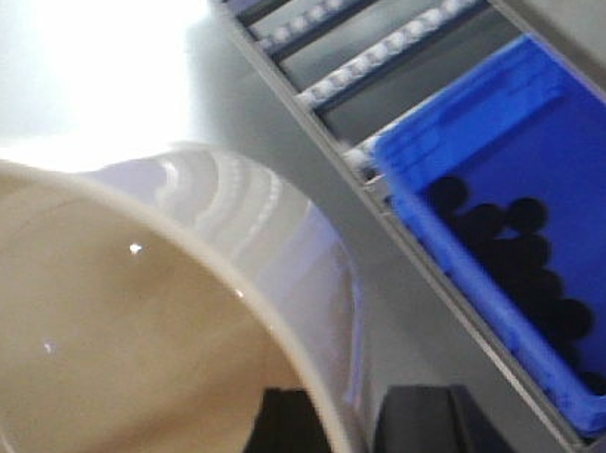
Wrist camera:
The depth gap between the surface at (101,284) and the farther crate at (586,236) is 74cm.
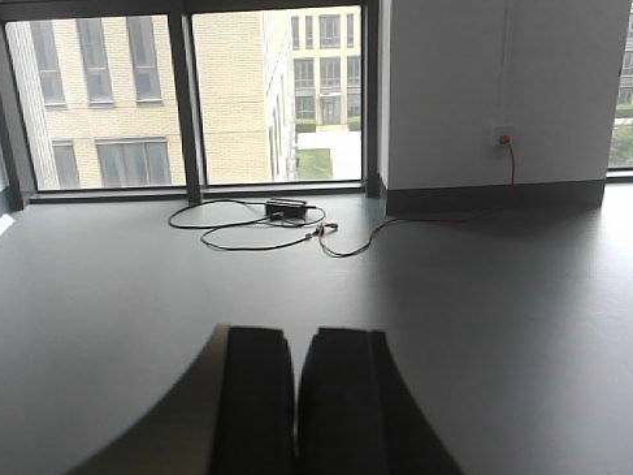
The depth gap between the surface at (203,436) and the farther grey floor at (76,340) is 184cm.
